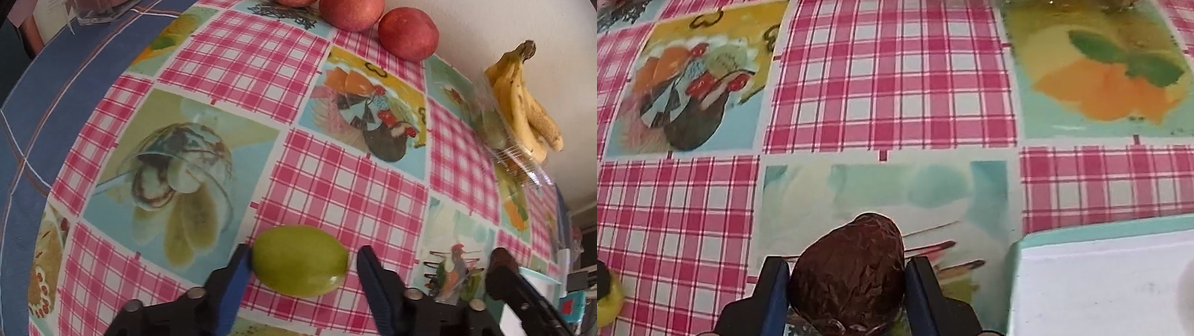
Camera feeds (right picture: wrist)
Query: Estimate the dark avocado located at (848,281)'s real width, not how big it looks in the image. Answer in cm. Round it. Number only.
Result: 4
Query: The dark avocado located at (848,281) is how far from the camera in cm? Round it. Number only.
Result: 11
